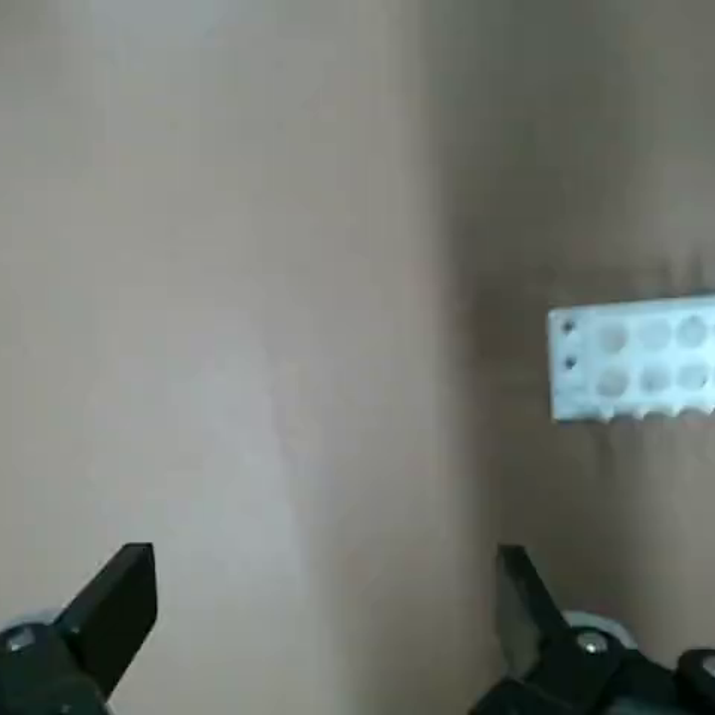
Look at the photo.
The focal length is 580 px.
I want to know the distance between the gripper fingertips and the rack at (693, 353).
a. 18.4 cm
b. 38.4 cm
b
